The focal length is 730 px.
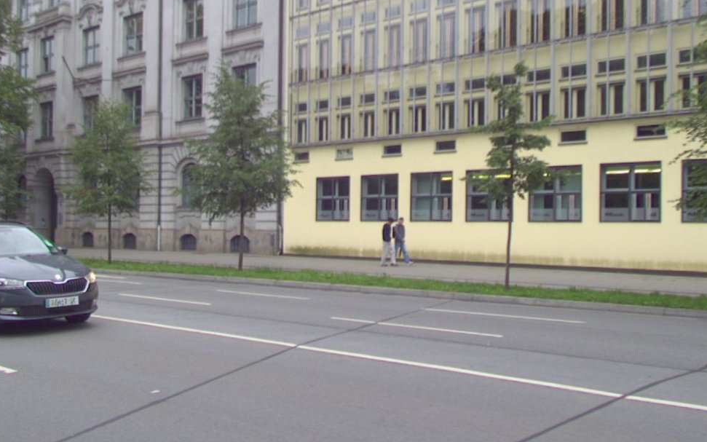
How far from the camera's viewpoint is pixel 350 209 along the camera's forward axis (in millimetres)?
31312

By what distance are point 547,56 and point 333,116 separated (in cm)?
975

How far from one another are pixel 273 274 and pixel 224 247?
16270mm

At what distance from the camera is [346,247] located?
3139cm

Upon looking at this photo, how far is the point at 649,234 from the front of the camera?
2405cm

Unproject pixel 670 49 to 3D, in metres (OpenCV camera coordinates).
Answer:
(9.85, -5.21, 23.45)

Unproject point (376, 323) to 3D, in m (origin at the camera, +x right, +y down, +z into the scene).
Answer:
(0.32, 1.39, 10.16)

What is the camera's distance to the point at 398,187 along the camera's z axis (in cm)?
3608

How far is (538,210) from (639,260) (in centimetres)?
375

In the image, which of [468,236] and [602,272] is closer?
[602,272]

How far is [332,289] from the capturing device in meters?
17.2

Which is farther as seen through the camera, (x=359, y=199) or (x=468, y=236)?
(x=359, y=199)

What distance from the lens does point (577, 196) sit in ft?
85.0

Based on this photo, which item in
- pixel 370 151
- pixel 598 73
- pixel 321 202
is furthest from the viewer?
pixel 321 202

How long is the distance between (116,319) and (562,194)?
772 inches

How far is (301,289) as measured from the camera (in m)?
17.0

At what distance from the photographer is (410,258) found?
29457mm

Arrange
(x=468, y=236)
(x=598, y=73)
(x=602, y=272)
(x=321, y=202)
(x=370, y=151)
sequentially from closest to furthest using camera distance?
(x=602, y=272) → (x=598, y=73) → (x=468, y=236) → (x=370, y=151) → (x=321, y=202)

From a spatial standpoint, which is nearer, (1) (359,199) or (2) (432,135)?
(2) (432,135)

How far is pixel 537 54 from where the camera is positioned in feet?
86.5

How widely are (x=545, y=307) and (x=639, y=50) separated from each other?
13961 mm

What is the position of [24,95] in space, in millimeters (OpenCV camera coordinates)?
(-18347, -6807, 39114)

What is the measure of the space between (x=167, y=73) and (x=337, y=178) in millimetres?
13259
